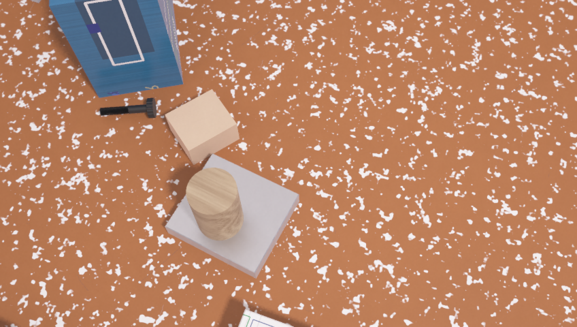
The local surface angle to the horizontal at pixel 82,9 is 90°.
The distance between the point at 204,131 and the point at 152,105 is 0.048 m.
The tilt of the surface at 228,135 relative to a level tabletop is 90°.
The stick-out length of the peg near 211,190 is 0.044 m.
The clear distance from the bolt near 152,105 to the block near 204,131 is 0.013 m.
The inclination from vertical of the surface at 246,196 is 90°.
